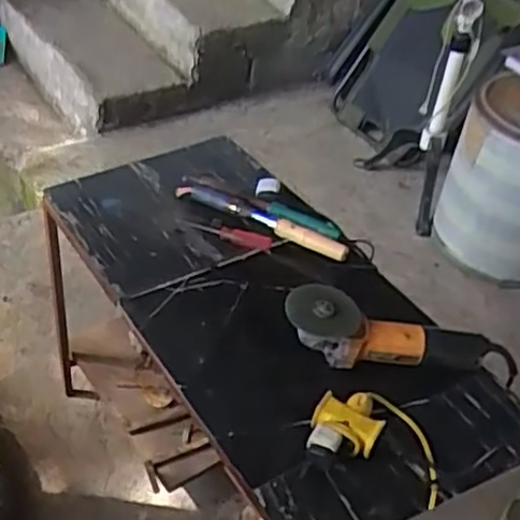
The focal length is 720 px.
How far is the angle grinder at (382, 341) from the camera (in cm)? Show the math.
Edge pixels: (283, 303), (476, 366)
Real size parallel to the image plane ≈ 28.4 cm
Size in pixels = √((476 - 283)² + (366 - 303)²) = 203 px
Distance from the camera = focal length × real size / size in pixels = 720 × 28.4 / 203 = 100.7 cm
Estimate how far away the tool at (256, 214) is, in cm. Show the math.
Edge pixels: (179, 186), (348, 254)
Real size parallel to the image plane ≈ 31.2 cm
Size in pixels = √((348 - 179)² + (254 - 186)²) = 182 px
Distance from the camera = focal length × real size / size in pixels = 720 × 31.2 / 182 = 123.4 cm
